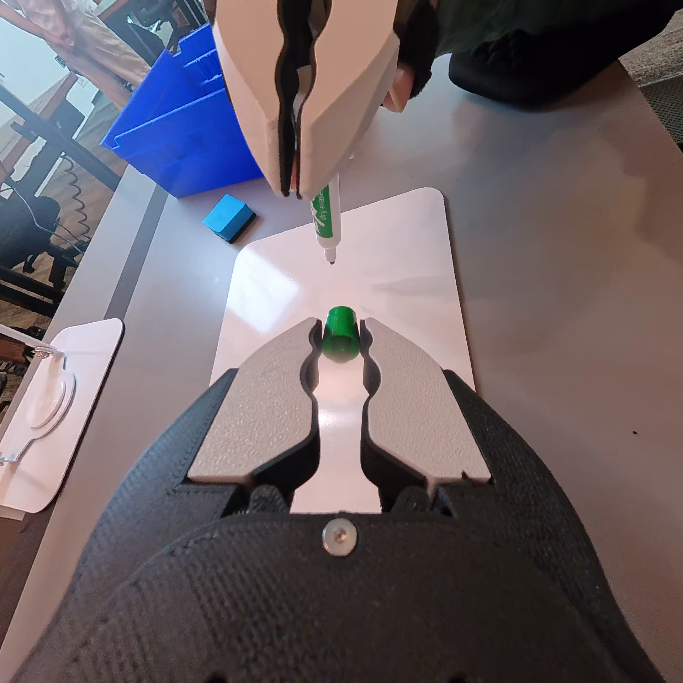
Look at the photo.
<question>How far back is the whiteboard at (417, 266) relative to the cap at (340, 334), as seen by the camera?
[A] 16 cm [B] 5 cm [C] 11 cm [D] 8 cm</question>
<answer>C</answer>
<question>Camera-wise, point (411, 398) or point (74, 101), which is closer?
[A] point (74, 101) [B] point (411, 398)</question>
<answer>B</answer>
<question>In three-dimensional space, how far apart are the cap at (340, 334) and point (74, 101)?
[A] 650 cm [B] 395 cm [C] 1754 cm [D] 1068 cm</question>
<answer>A</answer>
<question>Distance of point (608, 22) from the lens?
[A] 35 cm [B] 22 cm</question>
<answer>B</answer>
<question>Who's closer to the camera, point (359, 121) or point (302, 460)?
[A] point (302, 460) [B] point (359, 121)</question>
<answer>A</answer>
